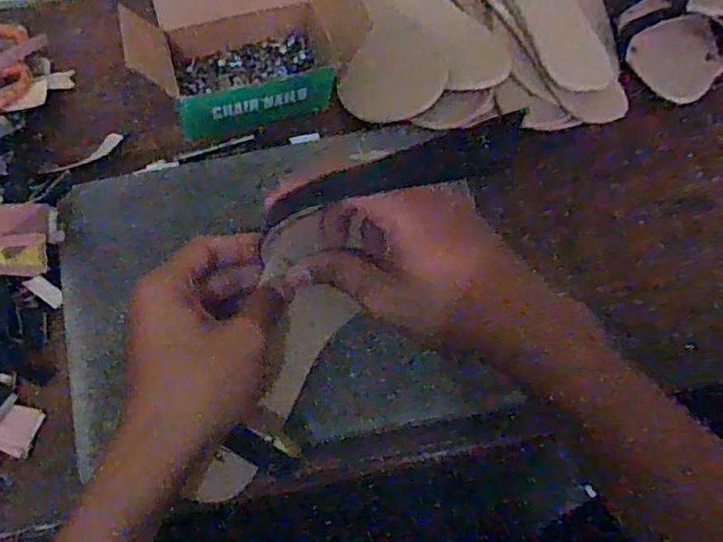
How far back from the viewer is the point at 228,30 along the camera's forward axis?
0.499 metres

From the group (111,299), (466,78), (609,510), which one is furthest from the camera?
(466,78)

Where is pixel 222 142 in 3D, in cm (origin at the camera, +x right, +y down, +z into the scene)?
(-10.7, -9.7, 47.2)

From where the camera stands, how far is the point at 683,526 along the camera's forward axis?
0.341 m

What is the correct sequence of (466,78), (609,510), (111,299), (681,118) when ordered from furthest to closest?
(681,118), (466,78), (111,299), (609,510)

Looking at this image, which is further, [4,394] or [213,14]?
[213,14]

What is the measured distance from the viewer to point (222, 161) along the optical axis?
467mm

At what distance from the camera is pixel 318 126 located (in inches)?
19.11

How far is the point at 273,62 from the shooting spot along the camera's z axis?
0.508 metres

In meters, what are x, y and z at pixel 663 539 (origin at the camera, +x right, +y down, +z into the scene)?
(0.147, 0.136, 0.343)

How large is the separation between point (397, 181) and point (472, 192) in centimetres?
5.2

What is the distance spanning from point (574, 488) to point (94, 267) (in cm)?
32.3

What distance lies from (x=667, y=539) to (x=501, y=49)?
0.339m

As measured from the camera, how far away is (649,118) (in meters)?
0.528

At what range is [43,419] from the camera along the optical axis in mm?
368

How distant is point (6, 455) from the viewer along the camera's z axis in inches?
13.90

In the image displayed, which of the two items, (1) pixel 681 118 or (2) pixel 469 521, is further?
(1) pixel 681 118

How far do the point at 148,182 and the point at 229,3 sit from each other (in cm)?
15.8

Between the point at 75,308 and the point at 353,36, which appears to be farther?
the point at 353,36

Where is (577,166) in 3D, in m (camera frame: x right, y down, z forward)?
(0.147, -0.073, 0.488)

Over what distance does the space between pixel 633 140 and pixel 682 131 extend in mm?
42

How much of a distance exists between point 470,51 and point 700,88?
0.613 feet

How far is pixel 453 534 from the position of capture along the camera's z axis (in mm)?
373
